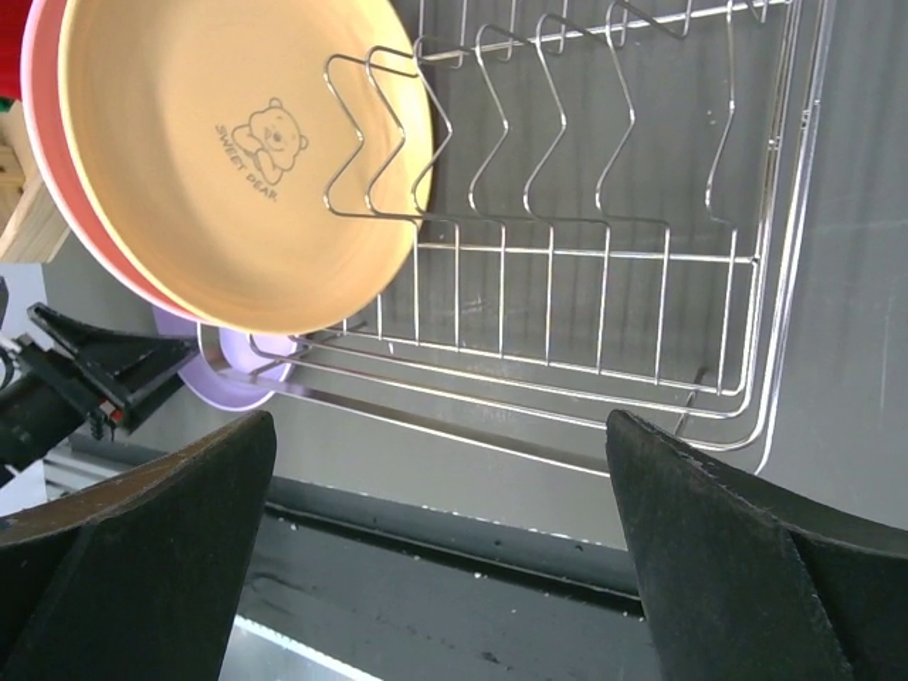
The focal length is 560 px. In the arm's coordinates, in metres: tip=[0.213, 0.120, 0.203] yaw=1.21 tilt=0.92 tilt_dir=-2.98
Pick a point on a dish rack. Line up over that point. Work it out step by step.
Dish rack: at (603, 263)
Going straight down, the gripper lands at: (631, 350)
Error right in the image: about -0.017 m
Error up in the image: about 0.048 m
Image right, in the arm's axes = (cos(yaw), sin(yaw)) = (cos(1.21), sin(1.21)) = (0.353, 0.936)
Image up, in the arm's axes = (-sin(yaw), cos(yaw)) = (-0.936, 0.353)
Move = error right * image right + error up * image up = -0.017 * (0.353, 0.936) + 0.048 * (-0.936, 0.353) = (-0.051, 0.001) m
Goal = tip + move = (0.213, 0.120) + (-0.051, 0.001) = (0.162, 0.121) m
Distance to move = sqrt((-0.051)^2 + 0.001^2) = 0.051 m
Already lined up (within 0.02 m)? 0.051 >= 0.02, so no
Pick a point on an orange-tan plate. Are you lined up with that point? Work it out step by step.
Orange-tan plate: at (209, 134)
Going straight down, the gripper lands at: (631, 350)
Error right in the image: about -0.158 m
Error up in the image: about 0.105 m
Image right, in the arm's axes = (cos(yaw), sin(yaw)) = (cos(1.21), sin(1.21)) = (0.353, 0.936)
Image up, in the arm's axes = (-sin(yaw), cos(yaw)) = (-0.936, 0.353)
Move = error right * image right + error up * image up = -0.158 * (0.353, 0.936) + 0.105 * (-0.936, 0.353) = (-0.154, -0.111) m
Goal = tip + move = (0.213, 0.120) + (-0.154, -0.111) = (0.059, 0.009) m
Distance to move = sqrt((-0.154)^2 + (-0.111)^2) = 0.190 m
Lined up (within 0.02 m)? 0.190 >= 0.02, so no
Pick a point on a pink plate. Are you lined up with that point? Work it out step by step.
Pink plate: at (48, 24)
Going straight down, the gripper lands at: (631, 350)
Error right in the image: about -0.173 m
Error up in the image: about 0.136 m
Image right, in the arm's axes = (cos(yaw), sin(yaw)) = (cos(1.21), sin(1.21)) = (0.353, 0.936)
Image up, in the arm's axes = (-sin(yaw), cos(yaw)) = (-0.936, 0.353)
Move = error right * image right + error up * image up = -0.173 * (0.353, 0.936) + 0.136 * (-0.936, 0.353) = (-0.188, -0.114) m
Goal = tip + move = (0.213, 0.120) + (-0.188, -0.114) = (0.025, 0.006) m
Distance to move = sqrt((-0.188)^2 + (-0.114)^2) = 0.220 m
Lined up (within 0.02 m)? 0.220 >= 0.02, so no
